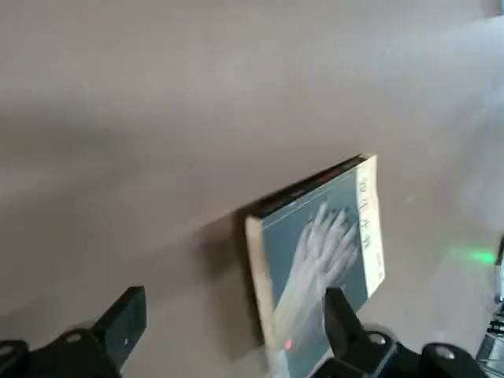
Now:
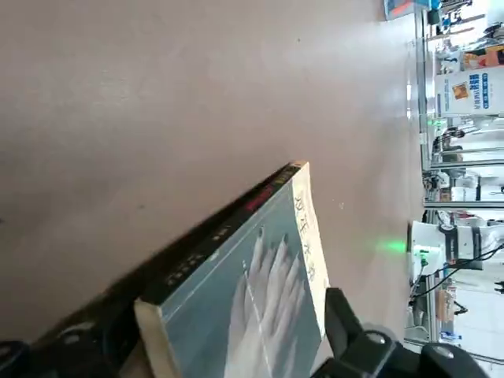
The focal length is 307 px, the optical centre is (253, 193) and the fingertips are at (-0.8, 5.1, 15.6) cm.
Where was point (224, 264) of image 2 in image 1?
[298, 211]
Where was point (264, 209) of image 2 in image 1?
[331, 183]
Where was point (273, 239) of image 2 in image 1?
[335, 207]
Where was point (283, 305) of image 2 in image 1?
[337, 256]
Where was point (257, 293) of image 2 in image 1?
[317, 239]
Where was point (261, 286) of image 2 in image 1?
[321, 236]
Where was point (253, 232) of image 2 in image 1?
[321, 197]
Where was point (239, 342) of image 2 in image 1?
[300, 265]
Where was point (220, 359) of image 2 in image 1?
[287, 268]
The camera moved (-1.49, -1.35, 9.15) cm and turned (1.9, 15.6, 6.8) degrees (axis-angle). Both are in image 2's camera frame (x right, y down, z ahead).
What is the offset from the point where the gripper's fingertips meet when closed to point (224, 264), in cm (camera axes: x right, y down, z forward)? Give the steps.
In image 1: (298, 211)
Lens distortion: small
Corrected for the turn = (298, 211) rotated by (-1.9, -15.6, -6.8) degrees = (217, 221)
Parallax in y = 221 − 264 = -43 px
Pixels from centre = 221 − 193 = 28 px
Depth = (focal length × move down − pixels from centre × move ahead) / parallax = (307 × (-1.35) − 28 × 9.15) / (-43) = (-414.45 − 256.2) / (-43) = -670.65 / (-43) = 15.6 cm
Right of the camera = (x − centre x) × depth / focal length = (224 − 253) × 15.6 / 307 = -1.5 cm
Down from the camera = (y − centre y) × depth / focal length = (264 − 193) × 15.6 / 307 = 3.6 cm
Offset = (right, down, depth) − fingertips = (-1.5, 3.6, 15.6) − (-0.8, 5.1, 15.6) = (-0.7, -1.5, 0.0) cm
Between the fingers? maybe
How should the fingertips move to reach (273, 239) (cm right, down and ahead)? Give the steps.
In image 1: (335, 207)
Lens distortion: small
Corrected for the turn = (335, 207) rotated by (-1.9, -15.6, -6.8) degrees = (251, 212)
Parallax in y = 212 − 239 = -27 px
Pixels from centre = 212 − 193 = 19 px
Depth = (focal length × move down − pixels from centre × move ahead) / parallax = (307 × (-1.35) − 19 × 9.15) / (-27) = (-414.45 − 173.85) / (-27) = -588.3 / (-27) = 21.8 cm
Right of the camera = (x − centre x) × depth / focal length = (273 − 253) × 21.8 / 307 = 1.4 cm
Down from the camera = (y − centre y) × depth / focal length = (239 − 193) × 21.8 / 307 = 3.3 cm
Offset = (right, down, depth) − fingertips = (1.4, 3.3, 21.8) − (-0.8, 5.1, 15.6) = (2.2, -1.8, 6.2) cm
Between the fingers? no
